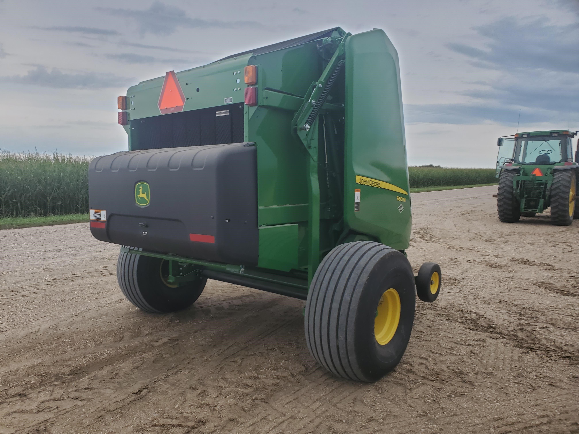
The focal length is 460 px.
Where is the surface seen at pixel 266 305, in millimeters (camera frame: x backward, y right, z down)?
(-4750, -241, 924)

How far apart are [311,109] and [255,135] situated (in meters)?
0.50

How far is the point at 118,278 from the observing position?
441 cm

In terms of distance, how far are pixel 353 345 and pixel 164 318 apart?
2.22 meters

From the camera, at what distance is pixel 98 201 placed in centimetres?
352

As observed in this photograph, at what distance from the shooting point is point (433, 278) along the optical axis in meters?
4.28

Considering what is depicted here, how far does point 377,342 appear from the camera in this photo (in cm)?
316

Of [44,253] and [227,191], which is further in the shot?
[44,253]

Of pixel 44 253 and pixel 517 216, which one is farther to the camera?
pixel 517 216

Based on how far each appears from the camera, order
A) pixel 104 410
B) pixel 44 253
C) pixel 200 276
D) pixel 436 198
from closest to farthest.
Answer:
pixel 104 410, pixel 200 276, pixel 44 253, pixel 436 198

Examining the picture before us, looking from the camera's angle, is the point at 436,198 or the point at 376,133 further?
the point at 436,198

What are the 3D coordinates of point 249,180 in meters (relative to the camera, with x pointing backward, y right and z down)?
(-2.92, -0.25, -0.23)

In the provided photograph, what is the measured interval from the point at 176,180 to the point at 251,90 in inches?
29.7

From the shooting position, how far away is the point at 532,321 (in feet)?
14.2

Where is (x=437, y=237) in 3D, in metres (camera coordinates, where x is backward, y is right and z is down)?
(-9.34, 3.02, 0.43)

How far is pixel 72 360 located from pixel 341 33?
10.5 ft

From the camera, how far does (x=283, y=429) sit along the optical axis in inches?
98.7

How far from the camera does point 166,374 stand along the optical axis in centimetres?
317

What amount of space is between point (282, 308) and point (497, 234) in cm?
691

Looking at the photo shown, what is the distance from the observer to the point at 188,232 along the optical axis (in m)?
2.98

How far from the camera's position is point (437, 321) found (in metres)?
4.33

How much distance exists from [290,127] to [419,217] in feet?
32.4

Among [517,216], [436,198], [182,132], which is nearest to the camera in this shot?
[182,132]
